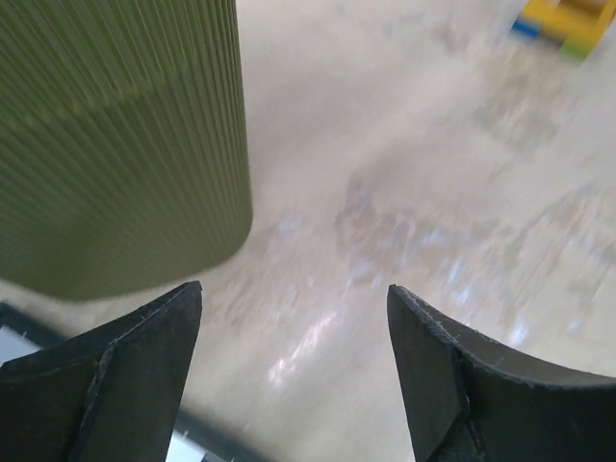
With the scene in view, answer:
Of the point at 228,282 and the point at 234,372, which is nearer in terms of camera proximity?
the point at 234,372

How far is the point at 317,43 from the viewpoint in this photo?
1.503 ft

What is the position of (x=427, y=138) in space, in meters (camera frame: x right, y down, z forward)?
(0.119, -0.101, 0.392)

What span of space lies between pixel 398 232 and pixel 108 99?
257 millimetres

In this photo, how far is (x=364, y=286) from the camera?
0.316 meters

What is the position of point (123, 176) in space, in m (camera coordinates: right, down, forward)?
(-0.092, -0.028, 0.180)

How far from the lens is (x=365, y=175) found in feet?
1.210

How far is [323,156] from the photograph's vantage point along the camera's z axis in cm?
37.9

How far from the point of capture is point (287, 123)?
0.398 meters

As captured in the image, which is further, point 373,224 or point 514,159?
point 514,159

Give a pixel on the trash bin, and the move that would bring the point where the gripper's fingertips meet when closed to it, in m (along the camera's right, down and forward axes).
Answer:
(115, 136), offset (-0.076, -0.066, 0.009)

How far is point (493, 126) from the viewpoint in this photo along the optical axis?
40.2 centimetres

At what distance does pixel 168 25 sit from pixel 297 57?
33.8cm

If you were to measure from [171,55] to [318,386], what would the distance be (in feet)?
0.768

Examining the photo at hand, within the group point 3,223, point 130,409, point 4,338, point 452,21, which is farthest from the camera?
point 452,21

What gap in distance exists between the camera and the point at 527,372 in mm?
72

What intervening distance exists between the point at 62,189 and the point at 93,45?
0.255 ft

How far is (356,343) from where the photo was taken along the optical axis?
11.58 inches
